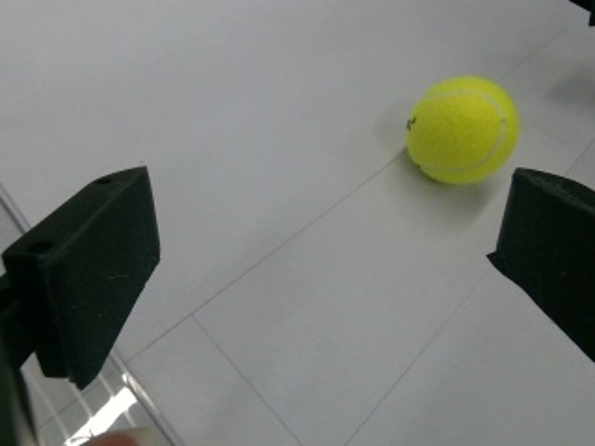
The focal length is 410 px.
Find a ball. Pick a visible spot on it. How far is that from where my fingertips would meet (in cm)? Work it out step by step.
Where the fingertips would meet: at (320, 205), depth: about 10.8 cm
Ball: at (465, 127), depth: about 22.8 cm
Forward = object depth - fingertip depth = 22.8 - 10.8 = 12.0 cm
Right of the fingertips: about 8.8 cm
Down from the fingertips: about -5.0 cm
Straight-line distance = sqrt(forward^2 + right^2 + down^2) = sqrt(12.0^2 + 8.8^2 + (-5.0)^2) = 15.7 cm
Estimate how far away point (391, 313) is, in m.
0.215
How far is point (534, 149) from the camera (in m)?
0.315
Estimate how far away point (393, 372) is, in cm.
19.8
